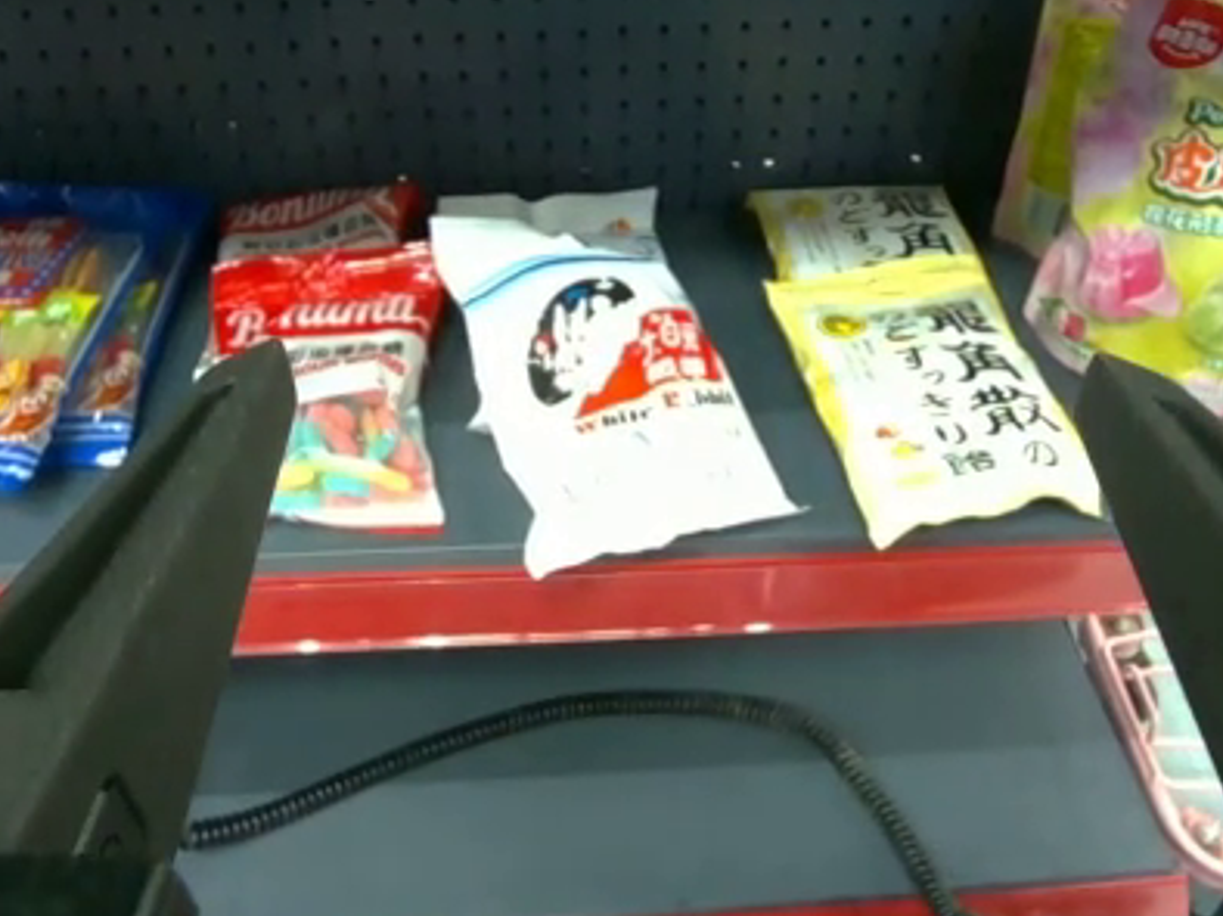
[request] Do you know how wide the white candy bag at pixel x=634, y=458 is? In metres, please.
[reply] 0.110 metres
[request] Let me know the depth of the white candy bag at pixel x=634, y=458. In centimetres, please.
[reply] 45.7 centimetres
